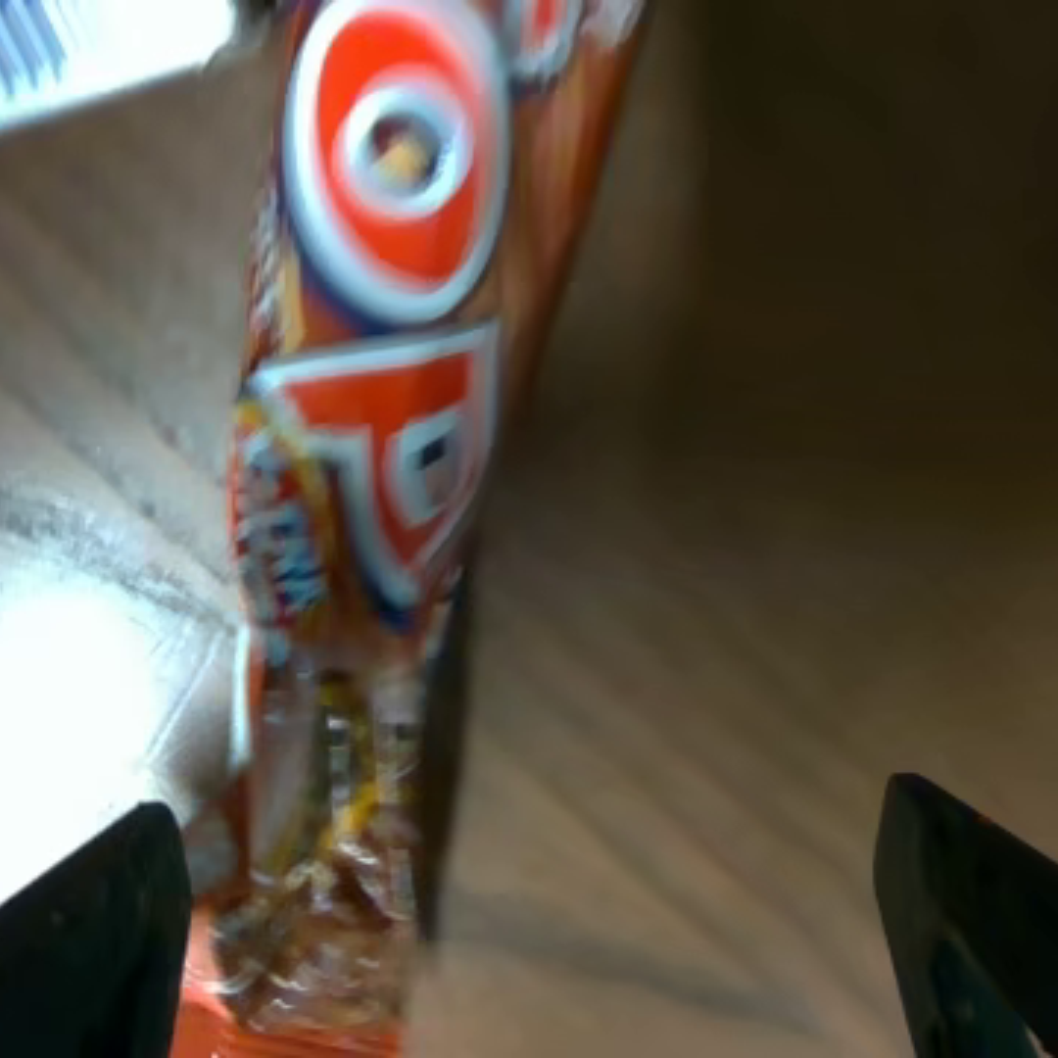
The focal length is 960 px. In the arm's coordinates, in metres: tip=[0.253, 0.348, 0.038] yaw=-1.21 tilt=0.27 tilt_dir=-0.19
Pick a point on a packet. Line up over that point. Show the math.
Packet: at (451, 92)
Going straight down, the gripper lands at: (465, 697)
Gap right in the picture ~ -0.005 m
Gap up in the picture ~ 0.076 m
Picture right, in the arm's axes = (cos(yaw), sin(yaw)) = (cos(-1.21), sin(-1.21)) = (0.353, -0.936)
Picture up, in the arm's axes = (-sin(yaw), cos(yaw)) = (0.936, 0.353)
Move = gap right * picture right + gap up * picture up = -0.005 * (0.353, -0.936) + 0.076 * (0.936, 0.353) = (0.069, 0.032) m
New position = tip + move = (0.253, 0.348) + (0.069, 0.032) = (0.322, 0.380) m
Length of the move = sqrt(0.069**2 + 0.032**2) = 0.076 m
Lined up before the move (within 0.02 m)? 0.076 >= 0.02, so no
